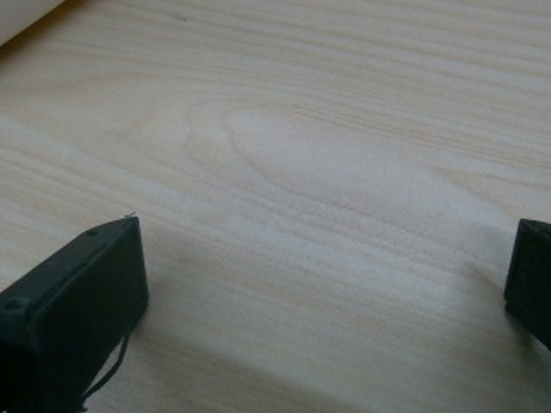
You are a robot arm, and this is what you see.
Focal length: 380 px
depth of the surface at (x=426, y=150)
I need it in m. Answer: 0.115
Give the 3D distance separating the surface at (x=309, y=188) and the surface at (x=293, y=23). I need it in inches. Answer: 2.9
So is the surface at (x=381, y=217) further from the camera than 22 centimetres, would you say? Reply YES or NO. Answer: NO.
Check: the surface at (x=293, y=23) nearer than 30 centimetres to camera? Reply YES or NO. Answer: YES.
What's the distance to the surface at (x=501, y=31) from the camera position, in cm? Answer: 13.8
